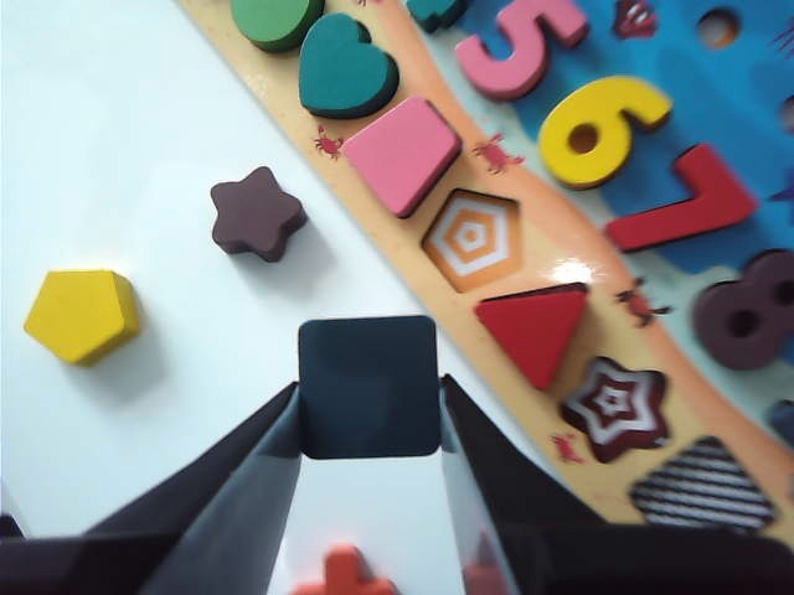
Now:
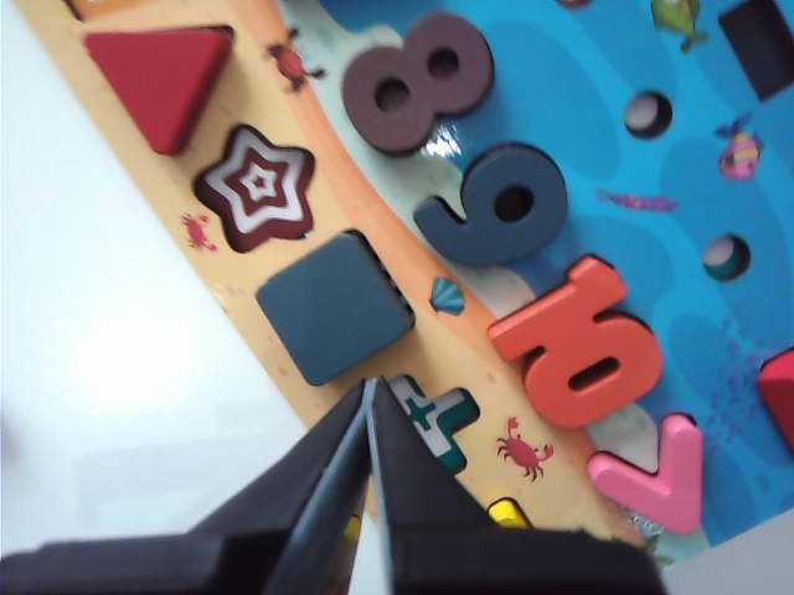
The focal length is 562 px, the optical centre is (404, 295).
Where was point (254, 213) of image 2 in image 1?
[609, 426]
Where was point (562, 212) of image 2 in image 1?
out of view
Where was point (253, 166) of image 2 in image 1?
[605, 388]
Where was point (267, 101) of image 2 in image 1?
[619, 336]
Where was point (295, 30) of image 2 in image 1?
[641, 279]
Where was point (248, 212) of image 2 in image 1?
[603, 425]
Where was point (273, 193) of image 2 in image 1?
[626, 409]
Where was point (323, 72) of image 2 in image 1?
[668, 308]
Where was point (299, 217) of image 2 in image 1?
[653, 427]
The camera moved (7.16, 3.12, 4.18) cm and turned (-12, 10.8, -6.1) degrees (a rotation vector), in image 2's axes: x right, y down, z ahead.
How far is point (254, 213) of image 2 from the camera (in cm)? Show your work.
Same point in image 1: (609, 426)
Lens distortion: small
Corrected for the turn = (609, 426) rotated by (12, -10.8, 6.1) degrees = (484, 317)
Disparity in x = 484 - 254 = 230 px
Pixels from centre = 484 - 404 = 80 px
Depth = (focal length * move right - pixels from centre * move ahead) / disparity = (562 * 7.16 - 80 * 4.18) / 230 = (4023.92 - 334.4) / 230 = 3689.52 / 230 = 16.0 cm
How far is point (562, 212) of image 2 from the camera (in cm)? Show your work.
Same point in image 1: out of view, so can't triangulate
Depth ≈ 14.6 cm
